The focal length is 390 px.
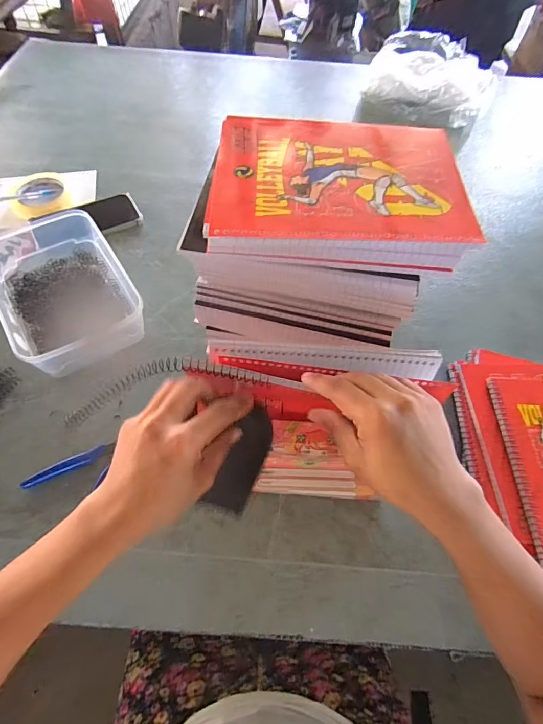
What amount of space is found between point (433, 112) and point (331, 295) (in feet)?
2.553

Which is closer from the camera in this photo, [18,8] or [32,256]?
[32,256]

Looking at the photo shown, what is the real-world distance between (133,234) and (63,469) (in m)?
0.394

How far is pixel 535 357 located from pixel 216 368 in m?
0.513

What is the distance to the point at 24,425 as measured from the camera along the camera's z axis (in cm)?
46.5

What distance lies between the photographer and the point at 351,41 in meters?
1.990

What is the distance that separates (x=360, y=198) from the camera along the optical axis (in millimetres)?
294

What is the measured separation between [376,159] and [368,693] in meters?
0.583

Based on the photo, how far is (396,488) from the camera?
9.99 inches

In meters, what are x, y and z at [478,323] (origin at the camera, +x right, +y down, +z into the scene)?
(0.329, -0.061, 0.614)

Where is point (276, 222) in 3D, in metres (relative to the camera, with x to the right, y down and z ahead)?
(0.004, -0.101, 0.280)

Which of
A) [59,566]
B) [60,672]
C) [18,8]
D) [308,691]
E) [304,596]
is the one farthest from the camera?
[18,8]

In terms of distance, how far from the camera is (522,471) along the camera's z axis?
398mm

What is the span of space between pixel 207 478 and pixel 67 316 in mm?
384

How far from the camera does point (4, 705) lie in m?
1.030

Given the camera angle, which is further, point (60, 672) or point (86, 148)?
point (60, 672)

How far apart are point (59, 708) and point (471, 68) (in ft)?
6.584

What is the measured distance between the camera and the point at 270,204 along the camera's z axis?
288mm

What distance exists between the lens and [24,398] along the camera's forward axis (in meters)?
0.485

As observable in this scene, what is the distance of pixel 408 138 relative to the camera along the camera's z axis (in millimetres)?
342

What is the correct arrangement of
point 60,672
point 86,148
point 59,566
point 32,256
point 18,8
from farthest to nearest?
point 18,8, point 60,672, point 86,148, point 32,256, point 59,566

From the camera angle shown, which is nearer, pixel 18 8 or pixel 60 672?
pixel 60 672

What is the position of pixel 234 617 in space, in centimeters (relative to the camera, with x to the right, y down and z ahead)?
(-3.6, 25.5, 38.5)
